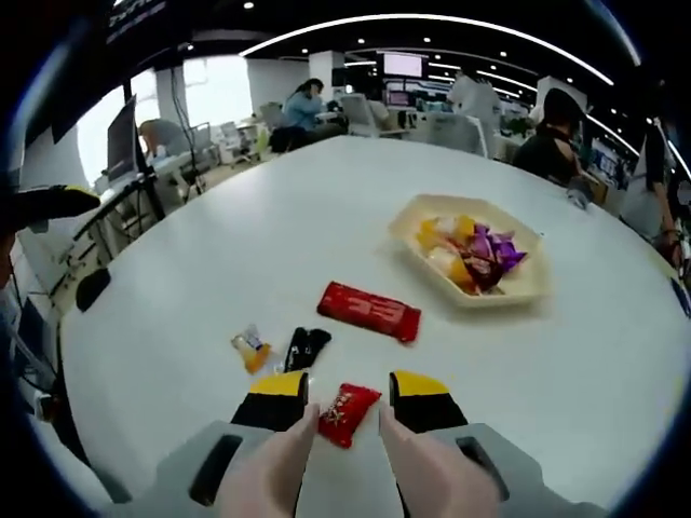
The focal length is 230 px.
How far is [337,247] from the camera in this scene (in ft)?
0.868

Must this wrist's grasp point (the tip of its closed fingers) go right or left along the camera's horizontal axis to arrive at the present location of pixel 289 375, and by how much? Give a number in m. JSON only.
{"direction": "left", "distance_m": 0.038}

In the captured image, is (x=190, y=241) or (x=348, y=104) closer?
(x=190, y=241)

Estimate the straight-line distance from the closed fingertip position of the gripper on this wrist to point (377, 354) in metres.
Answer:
0.038

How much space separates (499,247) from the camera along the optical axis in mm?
227

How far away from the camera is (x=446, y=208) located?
0.304 m

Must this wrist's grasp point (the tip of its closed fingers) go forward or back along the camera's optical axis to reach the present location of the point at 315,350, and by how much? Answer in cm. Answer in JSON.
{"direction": "forward", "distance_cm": 3.2}

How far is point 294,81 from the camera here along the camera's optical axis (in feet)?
14.894

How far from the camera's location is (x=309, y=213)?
33.3 centimetres

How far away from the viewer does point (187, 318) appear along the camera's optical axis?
0.610 feet

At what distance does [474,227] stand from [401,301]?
0.142 m

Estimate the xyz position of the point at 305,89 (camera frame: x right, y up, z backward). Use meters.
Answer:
(-0.454, 1.826, -1.790)

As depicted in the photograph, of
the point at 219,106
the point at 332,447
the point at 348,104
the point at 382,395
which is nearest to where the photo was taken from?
the point at 332,447

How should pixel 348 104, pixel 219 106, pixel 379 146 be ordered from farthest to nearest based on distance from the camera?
pixel 219 106 > pixel 348 104 > pixel 379 146

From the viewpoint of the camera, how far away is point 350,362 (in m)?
0.159

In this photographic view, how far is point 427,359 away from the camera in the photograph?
0.512ft

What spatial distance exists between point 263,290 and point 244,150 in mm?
4425

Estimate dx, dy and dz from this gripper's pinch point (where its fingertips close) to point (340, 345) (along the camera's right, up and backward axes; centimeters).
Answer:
(-1.8, -0.6, -4.2)

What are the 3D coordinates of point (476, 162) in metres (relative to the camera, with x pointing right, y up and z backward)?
(0.425, 0.350, -0.621)

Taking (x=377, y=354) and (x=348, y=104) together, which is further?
(x=348, y=104)

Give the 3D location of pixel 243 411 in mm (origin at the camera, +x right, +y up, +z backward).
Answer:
(-36, -50, -61)

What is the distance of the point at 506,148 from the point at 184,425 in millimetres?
3140

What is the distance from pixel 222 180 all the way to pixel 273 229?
3.513 meters

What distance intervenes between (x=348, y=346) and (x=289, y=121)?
2432 mm

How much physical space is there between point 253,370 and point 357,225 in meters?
0.221

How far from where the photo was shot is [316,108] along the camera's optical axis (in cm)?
189.7

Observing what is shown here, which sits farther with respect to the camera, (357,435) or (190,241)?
(190,241)
